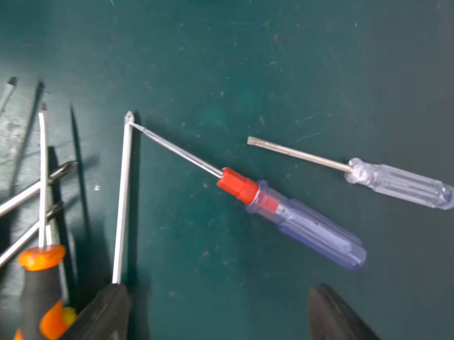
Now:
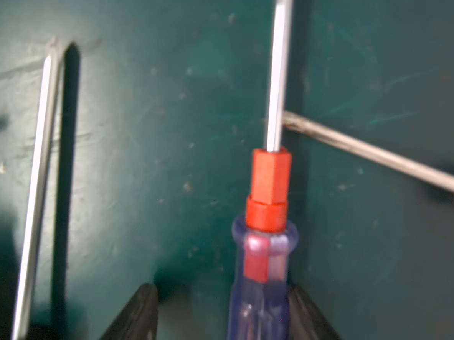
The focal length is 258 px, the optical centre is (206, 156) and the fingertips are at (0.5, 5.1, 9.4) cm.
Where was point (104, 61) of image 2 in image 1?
[155, 121]
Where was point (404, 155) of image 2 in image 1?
[315, 154]
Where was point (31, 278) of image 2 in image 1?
[122, 244]
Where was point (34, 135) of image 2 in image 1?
[120, 166]
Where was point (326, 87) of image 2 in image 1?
[273, 124]
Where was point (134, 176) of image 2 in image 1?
[175, 183]
